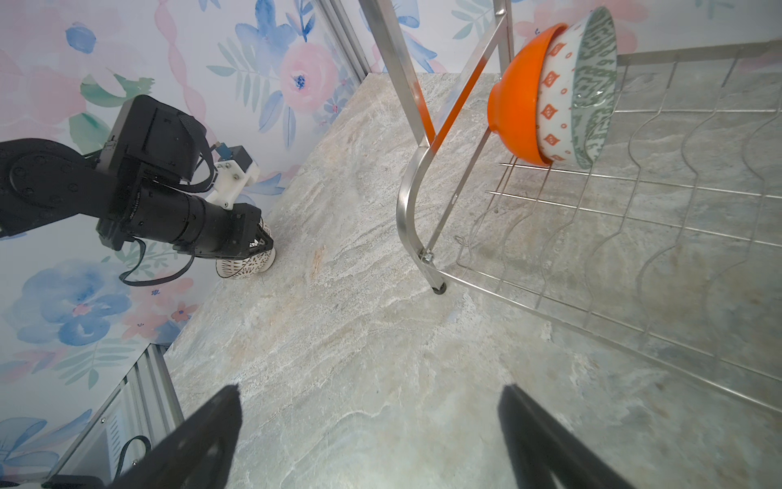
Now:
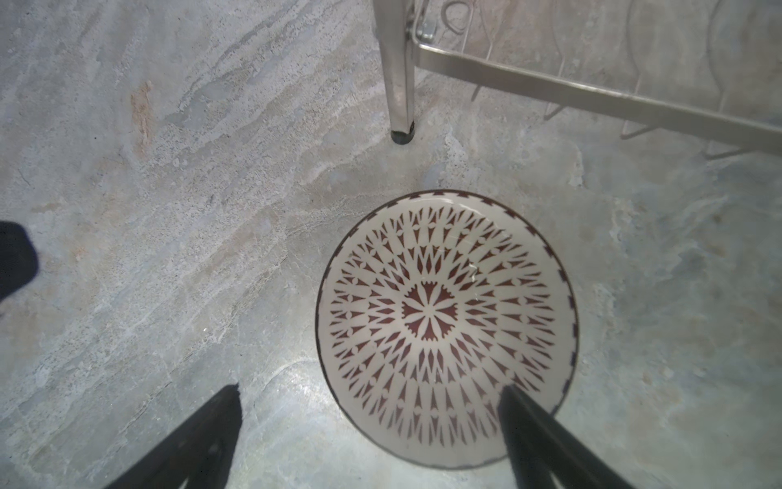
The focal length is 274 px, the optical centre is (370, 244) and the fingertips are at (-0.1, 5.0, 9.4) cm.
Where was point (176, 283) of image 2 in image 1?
[309, 347]
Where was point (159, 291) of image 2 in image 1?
[300, 349]
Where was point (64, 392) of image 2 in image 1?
[243, 394]
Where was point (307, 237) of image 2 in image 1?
[378, 337]
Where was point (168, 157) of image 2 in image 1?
[323, 281]
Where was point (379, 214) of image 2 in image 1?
[419, 331]
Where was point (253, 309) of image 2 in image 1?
[341, 372]
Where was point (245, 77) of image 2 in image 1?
[366, 248]
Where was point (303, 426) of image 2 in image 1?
[351, 457]
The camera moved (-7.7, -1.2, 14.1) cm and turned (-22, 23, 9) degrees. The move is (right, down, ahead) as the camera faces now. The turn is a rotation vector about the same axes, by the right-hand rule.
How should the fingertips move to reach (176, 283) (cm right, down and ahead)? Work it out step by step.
In image 1: (309, 347)
Lens distortion: small, but non-square pixels can throw off triangulation
Depth ≈ 20.4 cm
Right of the camera ≈ -14.4 cm
Down from the camera ≈ 2.7 cm
From the fingertips = (right, down, depth) - fingertips = (-14.4, 2.7, 20.4) - (-0.1, 5.0, 9.4) = (-14.3, -2.3, 11.0) cm
Is that point where the fingertips would close? no
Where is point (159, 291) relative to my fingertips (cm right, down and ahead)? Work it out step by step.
In image 1: (300, 349)
Lens distortion: small, but non-square pixels can throw off triangulation
Depth ≈ 20.6 cm
Right of the camera ≈ -15.8 cm
Down from the camera ≈ 3.3 cm
From the fingertips = (right, down, depth) - fingertips = (-15.8, 3.3, 20.6) - (-0.1, 5.0, 9.4) = (-15.7, -1.7, 11.2) cm
Is that point where the fingertips would close? no
